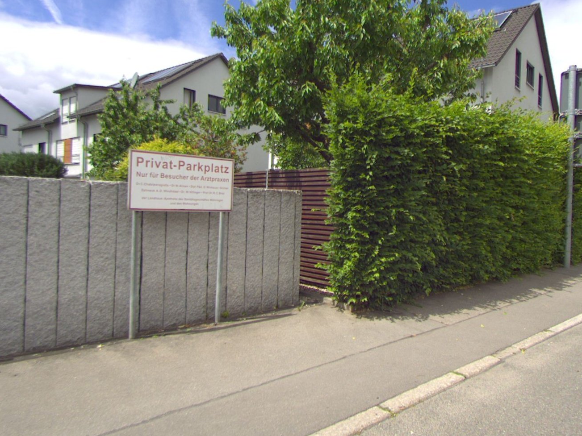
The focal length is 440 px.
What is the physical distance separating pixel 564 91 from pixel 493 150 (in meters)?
4.83

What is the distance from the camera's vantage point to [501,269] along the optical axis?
26.3 ft

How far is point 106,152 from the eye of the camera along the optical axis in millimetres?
20102

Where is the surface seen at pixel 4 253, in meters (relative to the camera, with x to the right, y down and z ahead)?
(-2.58, 0.30, 4.12)

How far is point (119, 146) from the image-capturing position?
66.3 feet

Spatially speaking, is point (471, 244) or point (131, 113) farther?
point (131, 113)

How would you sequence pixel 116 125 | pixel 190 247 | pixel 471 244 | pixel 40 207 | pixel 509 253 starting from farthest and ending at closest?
pixel 116 125, pixel 509 253, pixel 471 244, pixel 190 247, pixel 40 207

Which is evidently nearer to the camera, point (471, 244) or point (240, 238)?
point (240, 238)

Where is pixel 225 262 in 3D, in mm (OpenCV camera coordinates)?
(-802, 521, 5500)

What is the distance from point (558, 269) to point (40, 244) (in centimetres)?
997

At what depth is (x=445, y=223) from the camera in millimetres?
6756

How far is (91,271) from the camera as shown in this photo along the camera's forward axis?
4.57 meters

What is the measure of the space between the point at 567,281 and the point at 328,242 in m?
5.41

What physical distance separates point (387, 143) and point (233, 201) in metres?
2.17

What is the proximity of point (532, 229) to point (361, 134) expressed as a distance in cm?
537

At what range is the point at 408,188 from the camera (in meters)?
5.98

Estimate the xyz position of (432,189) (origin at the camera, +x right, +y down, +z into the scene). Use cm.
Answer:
(209, -40, 646)

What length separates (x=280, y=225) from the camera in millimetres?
5943

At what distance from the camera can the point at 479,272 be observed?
7.74 m

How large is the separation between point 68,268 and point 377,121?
389 centimetres

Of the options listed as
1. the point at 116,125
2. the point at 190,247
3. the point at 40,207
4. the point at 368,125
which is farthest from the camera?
the point at 116,125

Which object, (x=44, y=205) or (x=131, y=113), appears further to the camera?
(x=131, y=113)

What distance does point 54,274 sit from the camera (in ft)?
14.3
